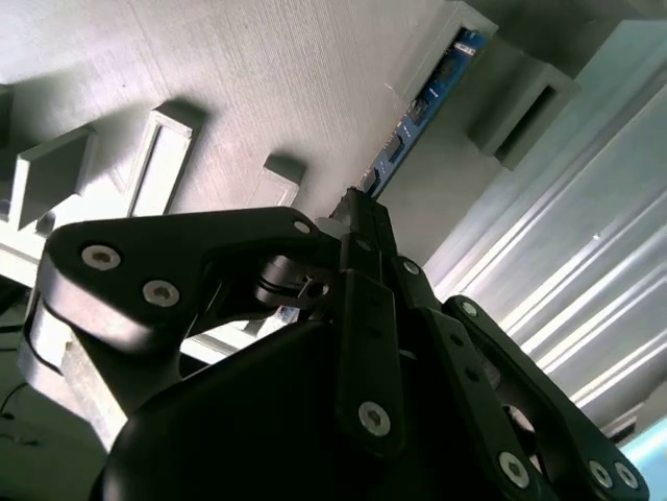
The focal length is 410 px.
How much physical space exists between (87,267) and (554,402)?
0.348 ft

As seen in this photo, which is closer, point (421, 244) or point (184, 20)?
point (184, 20)

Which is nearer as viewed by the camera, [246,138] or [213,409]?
[213,409]

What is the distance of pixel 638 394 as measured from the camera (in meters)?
0.25

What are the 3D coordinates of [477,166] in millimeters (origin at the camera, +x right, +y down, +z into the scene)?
(62, -34, 175)

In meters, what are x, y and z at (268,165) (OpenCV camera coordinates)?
(-0.026, -0.034, 0.171)

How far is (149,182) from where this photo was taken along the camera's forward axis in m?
0.17

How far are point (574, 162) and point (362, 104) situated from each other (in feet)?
0.32

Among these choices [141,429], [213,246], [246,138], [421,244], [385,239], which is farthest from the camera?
[421,244]

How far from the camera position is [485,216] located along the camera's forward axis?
193mm

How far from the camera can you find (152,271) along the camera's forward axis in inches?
3.06

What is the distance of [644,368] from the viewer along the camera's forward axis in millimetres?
240

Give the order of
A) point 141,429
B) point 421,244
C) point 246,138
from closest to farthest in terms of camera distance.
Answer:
point 141,429, point 246,138, point 421,244

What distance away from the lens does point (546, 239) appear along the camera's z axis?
0.655 ft

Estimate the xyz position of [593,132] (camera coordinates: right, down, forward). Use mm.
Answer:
(110, -48, 172)

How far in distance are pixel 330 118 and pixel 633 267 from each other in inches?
6.67

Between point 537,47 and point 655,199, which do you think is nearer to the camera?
point 537,47

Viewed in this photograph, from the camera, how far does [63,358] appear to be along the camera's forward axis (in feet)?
0.25

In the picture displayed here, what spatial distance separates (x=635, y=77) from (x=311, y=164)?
133 millimetres

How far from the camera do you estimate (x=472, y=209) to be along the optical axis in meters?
0.19

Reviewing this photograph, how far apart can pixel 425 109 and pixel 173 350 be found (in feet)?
0.37

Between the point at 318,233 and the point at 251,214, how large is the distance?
20 millimetres

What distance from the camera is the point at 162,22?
151 millimetres
